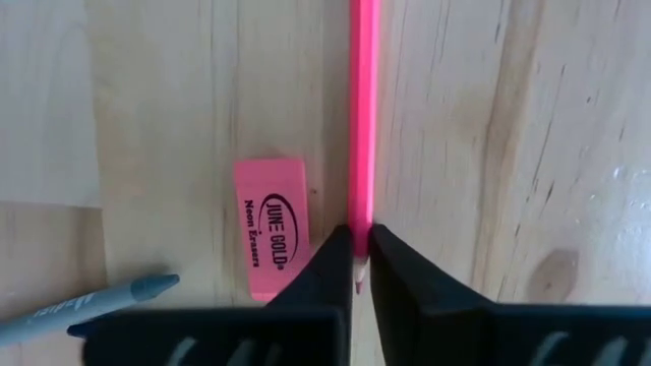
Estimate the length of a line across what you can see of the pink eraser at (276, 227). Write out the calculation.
Real size ≈ 1.7 cm
Endpoints: (241, 231), (308, 225)
Size in pixels = sqrt((308 - 241)^2 + (231 - 225)^2) = 67 px
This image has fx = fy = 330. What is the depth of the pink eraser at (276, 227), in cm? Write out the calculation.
Depth = focal length * real size / size in pixels = 330 * 1.7 / 67 = 8.4 cm
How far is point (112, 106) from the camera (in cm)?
7.6
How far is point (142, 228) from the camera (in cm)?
8.4
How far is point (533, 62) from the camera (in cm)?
7.7
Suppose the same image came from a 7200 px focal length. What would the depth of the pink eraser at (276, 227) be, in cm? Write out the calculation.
Depth = focal length * real size / size in pixels = 7200 * 1.7 / 67 = 182.7 cm
